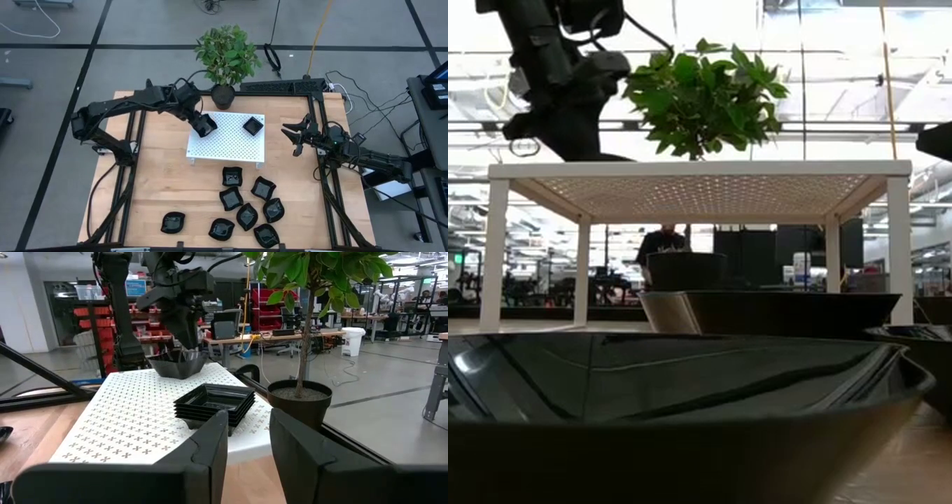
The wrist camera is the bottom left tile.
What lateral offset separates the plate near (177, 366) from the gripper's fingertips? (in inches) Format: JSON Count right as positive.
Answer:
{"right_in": -3.4}
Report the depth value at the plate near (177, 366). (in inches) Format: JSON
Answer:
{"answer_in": 14.5}
